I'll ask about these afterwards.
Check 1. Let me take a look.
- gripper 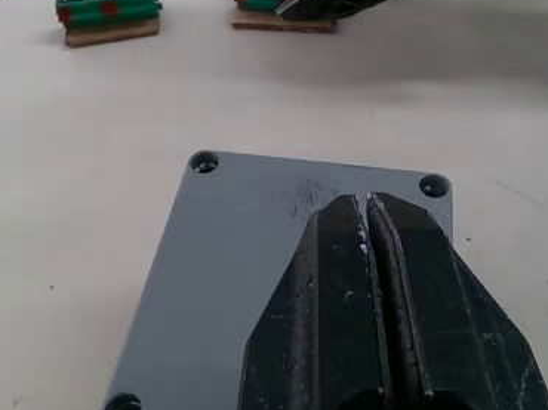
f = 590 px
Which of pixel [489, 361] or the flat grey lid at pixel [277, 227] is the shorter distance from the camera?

The nearer one is pixel [489, 361].

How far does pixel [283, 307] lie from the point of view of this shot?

About 7.0 centimetres from the camera.

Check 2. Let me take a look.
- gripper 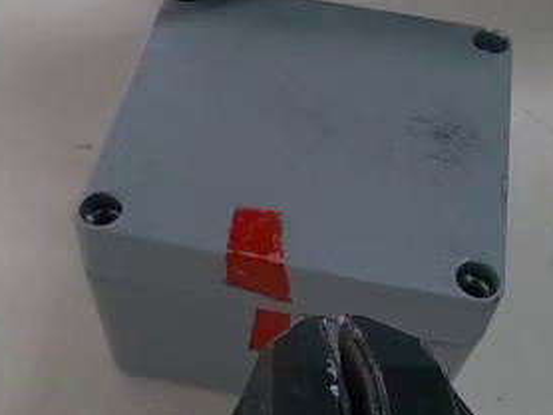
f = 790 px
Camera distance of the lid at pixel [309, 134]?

About 14.6 centimetres.

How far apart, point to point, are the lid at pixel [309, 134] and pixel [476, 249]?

The distance is about 3.7 centimetres.

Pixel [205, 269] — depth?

I'd estimate 13.3 centimetres.

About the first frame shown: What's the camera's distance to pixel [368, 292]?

The camera is 6.8 centimetres from pixel [368, 292].

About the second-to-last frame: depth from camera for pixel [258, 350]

Pixel [258, 350] sits about 6.5 centimetres away.

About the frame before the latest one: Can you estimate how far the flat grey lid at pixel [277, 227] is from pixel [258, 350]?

Looks like 7.9 centimetres.

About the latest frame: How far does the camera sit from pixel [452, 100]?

15.4 centimetres or so.

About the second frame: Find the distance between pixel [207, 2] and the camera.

Somewhere near 16.8 centimetres.

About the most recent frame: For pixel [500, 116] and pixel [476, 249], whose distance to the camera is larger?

Looks like pixel [500, 116].

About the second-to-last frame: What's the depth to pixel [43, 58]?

Depth: 27.0 centimetres.

